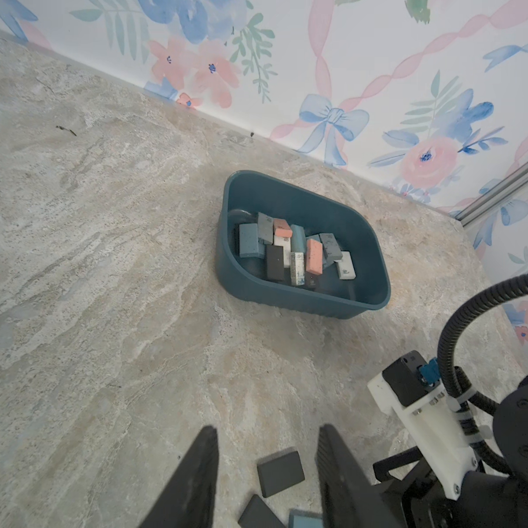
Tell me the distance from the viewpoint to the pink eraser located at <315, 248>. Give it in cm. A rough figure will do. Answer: 42
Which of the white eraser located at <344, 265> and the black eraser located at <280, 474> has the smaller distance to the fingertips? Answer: black eraser
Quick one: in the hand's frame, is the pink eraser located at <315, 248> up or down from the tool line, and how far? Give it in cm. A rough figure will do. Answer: down 8
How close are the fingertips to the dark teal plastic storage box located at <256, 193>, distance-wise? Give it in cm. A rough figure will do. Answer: 35
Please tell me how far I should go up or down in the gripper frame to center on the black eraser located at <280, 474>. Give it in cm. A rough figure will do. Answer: down 20
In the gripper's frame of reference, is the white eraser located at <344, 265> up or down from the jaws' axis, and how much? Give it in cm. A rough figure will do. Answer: down 12
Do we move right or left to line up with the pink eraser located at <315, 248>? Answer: right
